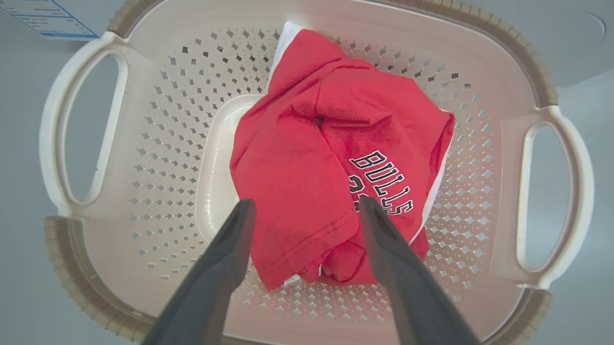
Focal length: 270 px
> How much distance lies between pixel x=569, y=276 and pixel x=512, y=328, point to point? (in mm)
It's about 365 mm.
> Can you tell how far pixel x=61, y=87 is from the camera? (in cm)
I'd estimate 12.6 cm.
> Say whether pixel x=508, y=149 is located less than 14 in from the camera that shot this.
Yes
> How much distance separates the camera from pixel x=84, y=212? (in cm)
14.7 cm from the camera.
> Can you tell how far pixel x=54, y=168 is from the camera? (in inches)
Depth: 4.9 in.
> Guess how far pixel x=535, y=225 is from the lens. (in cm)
Somewhere near 35.5 cm.
